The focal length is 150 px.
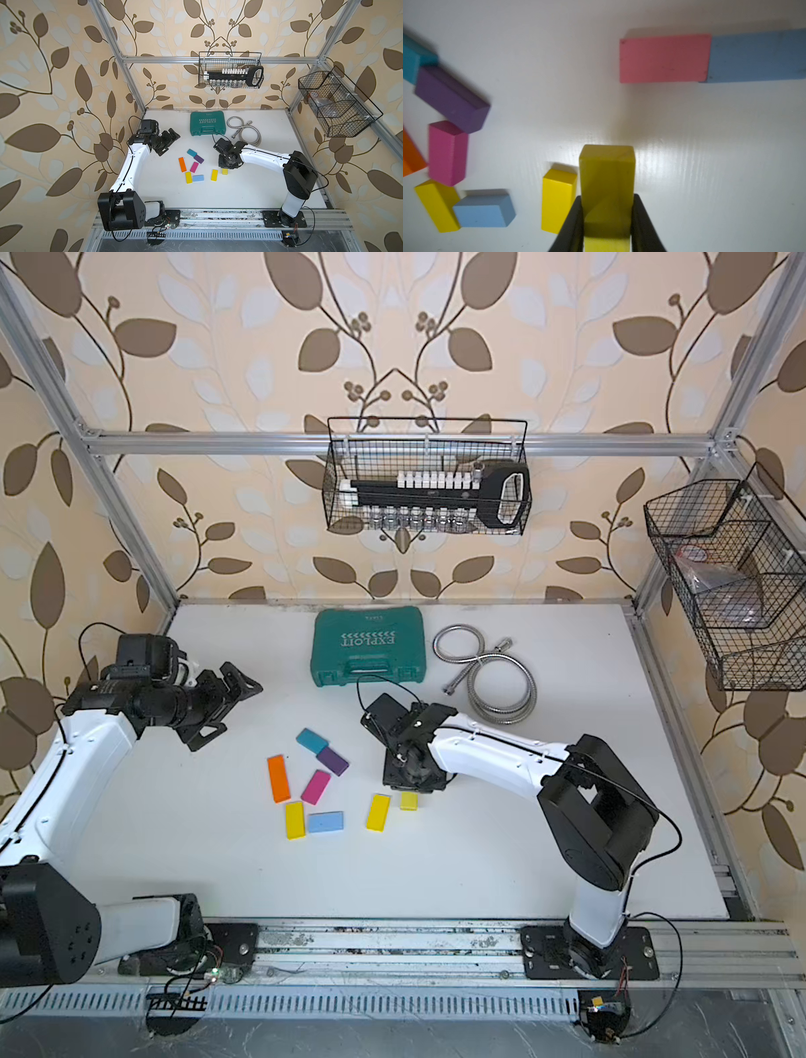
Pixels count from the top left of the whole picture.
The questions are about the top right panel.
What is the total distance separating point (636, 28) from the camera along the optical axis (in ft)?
0.38

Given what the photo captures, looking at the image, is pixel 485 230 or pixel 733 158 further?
pixel 485 230

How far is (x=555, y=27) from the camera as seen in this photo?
4.71 inches

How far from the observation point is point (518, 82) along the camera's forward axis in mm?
134

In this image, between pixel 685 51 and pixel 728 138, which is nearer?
pixel 685 51

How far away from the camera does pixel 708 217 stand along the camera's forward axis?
0.15 m

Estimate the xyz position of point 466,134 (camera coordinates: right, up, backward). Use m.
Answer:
(-0.140, -0.008, -0.148)

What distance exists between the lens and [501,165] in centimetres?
15.7

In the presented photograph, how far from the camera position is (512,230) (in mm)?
177

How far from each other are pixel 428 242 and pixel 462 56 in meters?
0.23

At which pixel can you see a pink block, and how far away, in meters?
[664,58], 0.105 meters

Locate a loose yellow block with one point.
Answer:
[558, 199]

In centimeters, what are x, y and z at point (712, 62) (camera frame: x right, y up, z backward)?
(7.6, 4.2, -10.3)

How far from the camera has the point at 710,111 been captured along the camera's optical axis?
0.405ft

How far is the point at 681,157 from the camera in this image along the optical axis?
0.14 metres

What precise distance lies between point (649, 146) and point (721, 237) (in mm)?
113

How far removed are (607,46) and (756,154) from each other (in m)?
0.15

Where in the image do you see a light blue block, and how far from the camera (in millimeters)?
(758, 55), 100 millimeters

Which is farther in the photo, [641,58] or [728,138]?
[728,138]

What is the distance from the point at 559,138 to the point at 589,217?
2.96 inches
